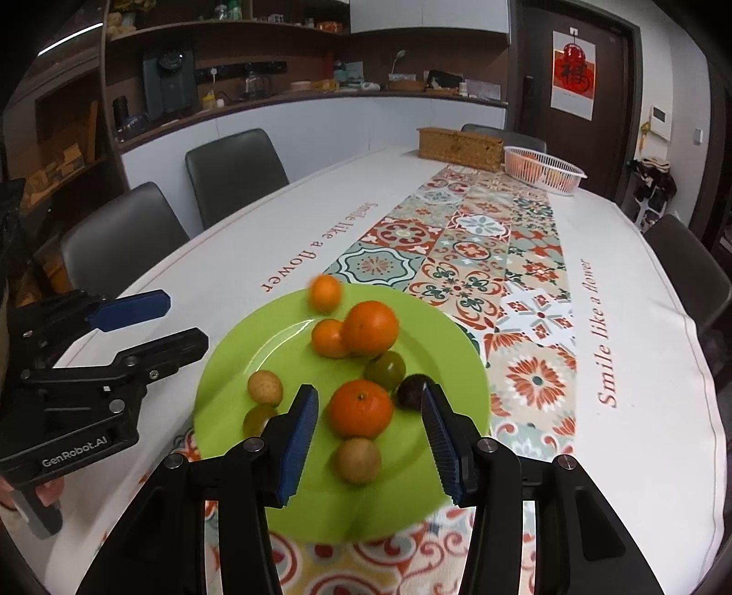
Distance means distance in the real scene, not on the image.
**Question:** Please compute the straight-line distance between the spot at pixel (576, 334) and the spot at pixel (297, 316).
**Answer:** 28.8 cm

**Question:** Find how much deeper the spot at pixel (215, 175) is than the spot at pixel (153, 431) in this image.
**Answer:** 59.7 cm

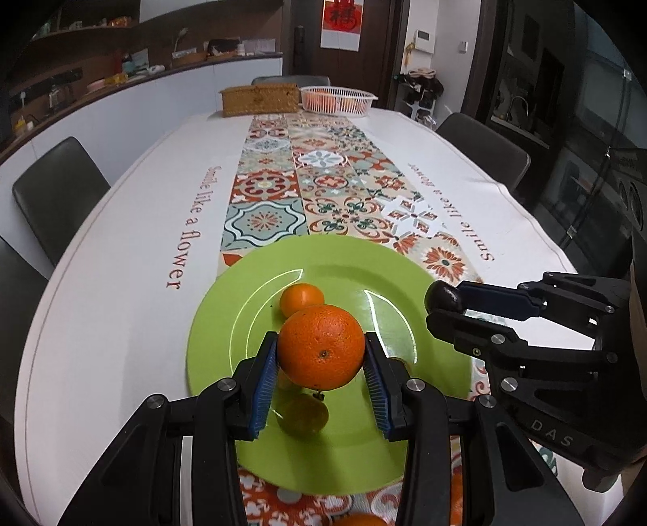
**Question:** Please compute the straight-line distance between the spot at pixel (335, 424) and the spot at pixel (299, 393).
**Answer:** 3.4 cm

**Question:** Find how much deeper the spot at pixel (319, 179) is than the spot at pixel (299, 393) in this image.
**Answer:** 21.9 cm

